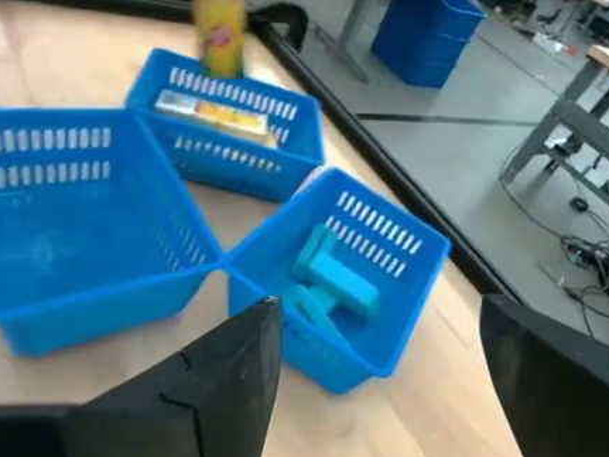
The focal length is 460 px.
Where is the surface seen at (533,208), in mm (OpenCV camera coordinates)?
(1433, -125, 2734)

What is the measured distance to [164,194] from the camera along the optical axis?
0.984 ft

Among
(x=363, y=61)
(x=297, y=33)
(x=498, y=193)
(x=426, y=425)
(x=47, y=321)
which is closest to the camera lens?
(x=47, y=321)

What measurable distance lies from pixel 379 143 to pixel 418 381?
289 mm

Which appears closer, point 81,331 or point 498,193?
point 81,331

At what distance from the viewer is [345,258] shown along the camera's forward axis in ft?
1.24

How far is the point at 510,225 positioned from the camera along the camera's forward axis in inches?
98.04

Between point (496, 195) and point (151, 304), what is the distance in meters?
2.75

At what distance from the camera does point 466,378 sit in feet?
1.09

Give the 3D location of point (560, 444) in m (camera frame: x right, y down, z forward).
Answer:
(0.042, 0.036, 0.071)

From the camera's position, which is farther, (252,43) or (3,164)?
(252,43)

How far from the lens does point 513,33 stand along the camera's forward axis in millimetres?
4998

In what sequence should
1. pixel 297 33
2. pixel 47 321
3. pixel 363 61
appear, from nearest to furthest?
pixel 47 321 < pixel 297 33 < pixel 363 61

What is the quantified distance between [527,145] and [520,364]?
10.090 ft

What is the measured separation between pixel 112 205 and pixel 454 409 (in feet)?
0.92

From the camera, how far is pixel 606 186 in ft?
8.52

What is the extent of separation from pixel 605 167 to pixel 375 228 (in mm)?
3286

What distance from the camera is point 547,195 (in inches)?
116.00

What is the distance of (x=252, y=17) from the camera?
25.95 inches

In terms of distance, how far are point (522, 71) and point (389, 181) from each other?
4.82 metres

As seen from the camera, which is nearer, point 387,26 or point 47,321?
point 47,321

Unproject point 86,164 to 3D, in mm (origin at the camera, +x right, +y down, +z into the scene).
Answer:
(-151, -44, 331)

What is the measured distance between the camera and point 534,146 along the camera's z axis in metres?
2.75
